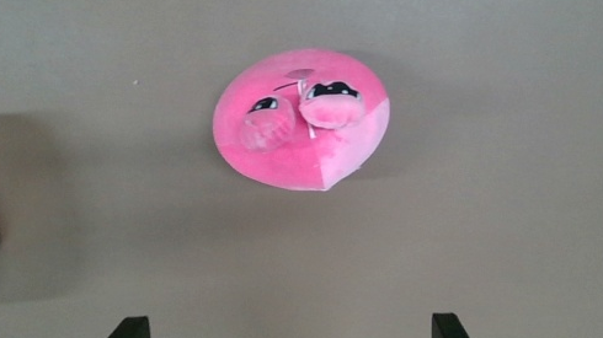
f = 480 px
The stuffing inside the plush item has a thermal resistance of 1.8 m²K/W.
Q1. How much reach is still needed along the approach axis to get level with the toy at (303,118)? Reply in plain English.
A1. Around 27.1 centimeters forward.

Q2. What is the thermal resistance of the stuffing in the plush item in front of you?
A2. 1.8 m²K/W

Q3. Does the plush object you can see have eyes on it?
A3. Yes, it has a pair of dark cartoon eyes.

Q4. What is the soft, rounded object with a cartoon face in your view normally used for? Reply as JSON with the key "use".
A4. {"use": "playing with or cuddling"}

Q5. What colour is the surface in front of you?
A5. Greyish beige

